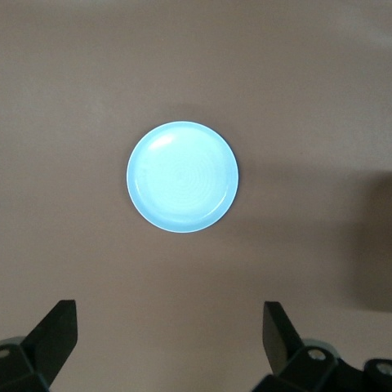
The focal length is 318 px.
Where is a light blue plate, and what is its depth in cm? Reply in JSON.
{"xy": [182, 176], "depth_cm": 53.9}
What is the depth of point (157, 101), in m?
0.523
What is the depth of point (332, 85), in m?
0.513
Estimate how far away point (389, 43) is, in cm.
50.1
